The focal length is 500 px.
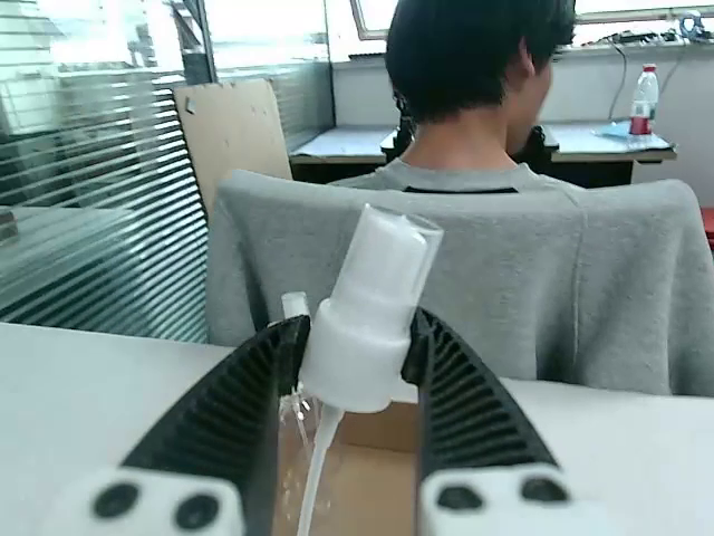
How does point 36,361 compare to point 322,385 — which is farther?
point 36,361

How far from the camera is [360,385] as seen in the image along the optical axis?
12.4 centimetres

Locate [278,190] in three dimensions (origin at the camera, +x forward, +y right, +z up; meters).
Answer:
(0.519, -0.092, 0.081)

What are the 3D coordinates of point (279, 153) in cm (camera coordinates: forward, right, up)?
(148.0, -26.0, 33.8)

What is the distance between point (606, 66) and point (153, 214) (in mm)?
1738

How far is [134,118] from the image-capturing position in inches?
43.36

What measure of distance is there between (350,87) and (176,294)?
1.370 meters

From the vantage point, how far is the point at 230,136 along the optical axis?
1.240 meters

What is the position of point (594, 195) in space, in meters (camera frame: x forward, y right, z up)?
(0.416, 0.187, 0.060)

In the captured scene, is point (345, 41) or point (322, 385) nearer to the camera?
point (322, 385)

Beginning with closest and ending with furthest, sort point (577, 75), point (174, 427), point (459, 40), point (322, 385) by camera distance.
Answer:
point (174, 427)
point (322, 385)
point (459, 40)
point (577, 75)

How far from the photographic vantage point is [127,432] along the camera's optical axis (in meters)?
0.477

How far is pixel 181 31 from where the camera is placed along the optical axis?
1234 millimetres

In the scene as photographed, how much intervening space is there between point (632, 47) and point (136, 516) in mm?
2269

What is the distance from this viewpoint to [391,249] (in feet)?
0.392

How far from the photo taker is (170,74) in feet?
3.946

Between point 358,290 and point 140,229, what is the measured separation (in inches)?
44.19

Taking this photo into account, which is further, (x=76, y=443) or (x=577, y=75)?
(x=577, y=75)

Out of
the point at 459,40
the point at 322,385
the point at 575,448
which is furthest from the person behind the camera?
the point at 459,40

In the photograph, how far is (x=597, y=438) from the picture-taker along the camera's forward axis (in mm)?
423

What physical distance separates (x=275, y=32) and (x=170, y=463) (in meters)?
1.814

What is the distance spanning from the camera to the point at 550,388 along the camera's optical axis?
1.590 ft

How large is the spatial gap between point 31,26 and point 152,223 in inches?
17.30
